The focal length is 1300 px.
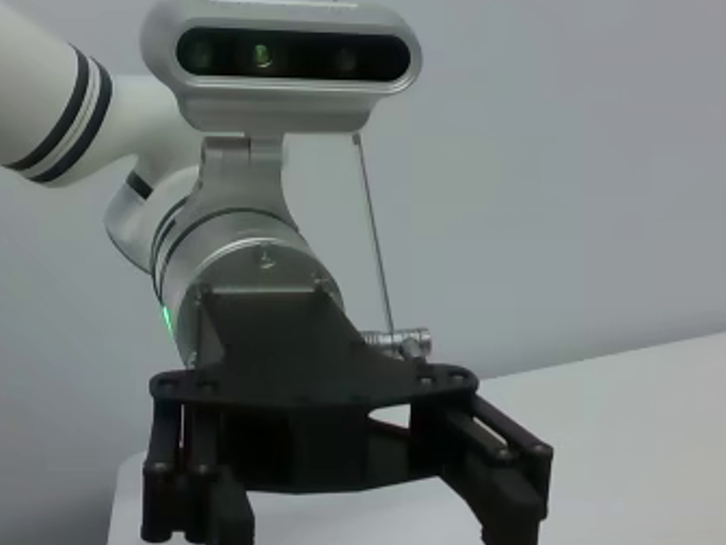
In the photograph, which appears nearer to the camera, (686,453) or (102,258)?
(686,453)

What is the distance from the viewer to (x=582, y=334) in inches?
34.55

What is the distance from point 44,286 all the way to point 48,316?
0.019 m

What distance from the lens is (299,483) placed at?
1.153 feet

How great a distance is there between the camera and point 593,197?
863 mm

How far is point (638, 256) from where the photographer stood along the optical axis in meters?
0.875

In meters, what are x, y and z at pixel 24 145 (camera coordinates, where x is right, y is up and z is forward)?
(-0.131, 0.049, 0.500)

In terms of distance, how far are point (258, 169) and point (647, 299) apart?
1.527ft

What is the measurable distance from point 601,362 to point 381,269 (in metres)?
0.153

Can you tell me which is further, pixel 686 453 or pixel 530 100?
pixel 530 100

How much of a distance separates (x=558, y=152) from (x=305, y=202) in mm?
169

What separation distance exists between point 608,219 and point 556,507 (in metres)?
0.296

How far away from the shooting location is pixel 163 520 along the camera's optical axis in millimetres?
344

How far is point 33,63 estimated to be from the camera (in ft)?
1.615

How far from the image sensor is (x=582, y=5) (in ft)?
2.757

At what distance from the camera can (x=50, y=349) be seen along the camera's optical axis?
82.0 centimetres

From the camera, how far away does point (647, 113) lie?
2.820ft

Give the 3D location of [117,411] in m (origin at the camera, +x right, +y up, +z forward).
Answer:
(-0.156, -0.089, 0.833)

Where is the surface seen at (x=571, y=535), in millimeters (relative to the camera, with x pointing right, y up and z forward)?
(91, -115, 585)

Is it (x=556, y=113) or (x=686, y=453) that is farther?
(x=556, y=113)

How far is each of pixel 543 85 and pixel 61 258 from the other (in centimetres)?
32.7
